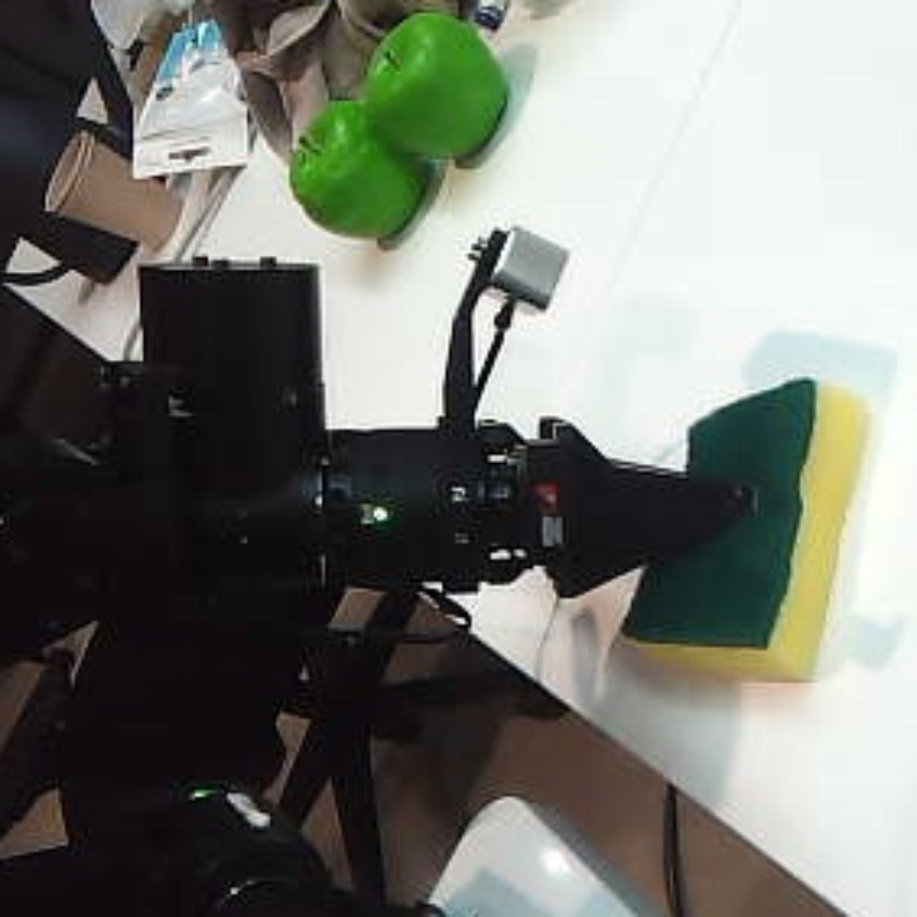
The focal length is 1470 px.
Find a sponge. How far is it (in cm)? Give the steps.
Position in the image: (756, 528)
Edge pixels: (712, 670), (800, 377)
Span in the image = sqrt((800 - 712)**2 + (670 - 377)**2) = 306 px
Real span ~ 11.0 cm
Distance = focal length * real span / span in the image = 1470 * 11.0 / 306 = 52.8 cm
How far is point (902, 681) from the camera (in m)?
0.480
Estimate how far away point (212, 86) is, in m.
1.272
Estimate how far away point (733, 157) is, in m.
0.667
